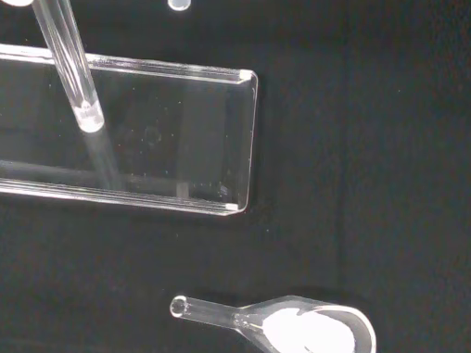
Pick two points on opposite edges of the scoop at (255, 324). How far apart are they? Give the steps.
True span ≈ 10.8 cm
Endpoints: (169, 307), (376, 348)
Span in the image = √((376 − 169)² + (348 − 307)²) = 211 px
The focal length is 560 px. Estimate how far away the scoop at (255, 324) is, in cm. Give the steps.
Distance = focal length × true span / span in the image = 560 × 10.8 / 211 = 28.7 cm
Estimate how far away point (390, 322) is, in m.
0.306
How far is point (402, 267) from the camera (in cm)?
31.8
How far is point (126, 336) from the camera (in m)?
0.302
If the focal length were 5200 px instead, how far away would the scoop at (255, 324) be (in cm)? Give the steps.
Distance = focal length × true span / span in the image = 5200 × 10.8 / 211 = 266.2 cm
